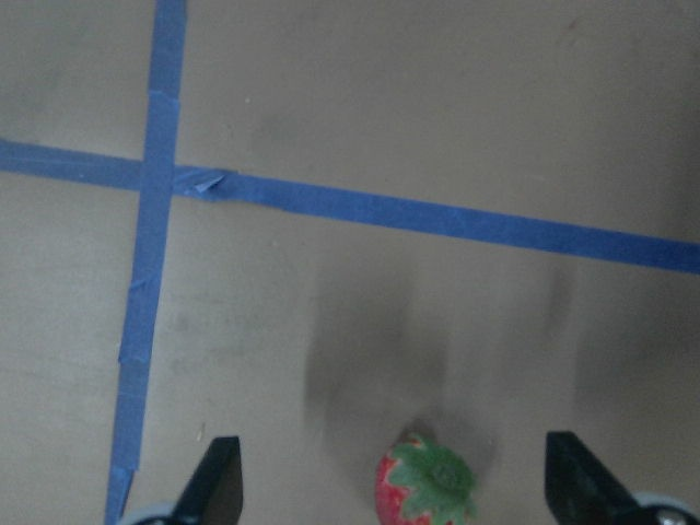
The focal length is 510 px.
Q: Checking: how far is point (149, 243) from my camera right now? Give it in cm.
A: Looks like 16.5 centimeters.
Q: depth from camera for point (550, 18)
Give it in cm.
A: I'd say 15.6 centimeters.
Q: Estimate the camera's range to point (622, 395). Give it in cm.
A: I'd estimate 17.1 centimeters.
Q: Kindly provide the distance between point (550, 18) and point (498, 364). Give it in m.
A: Roughly 0.111 meters.
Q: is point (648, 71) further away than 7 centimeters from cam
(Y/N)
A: Y
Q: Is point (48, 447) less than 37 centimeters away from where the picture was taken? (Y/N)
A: Y
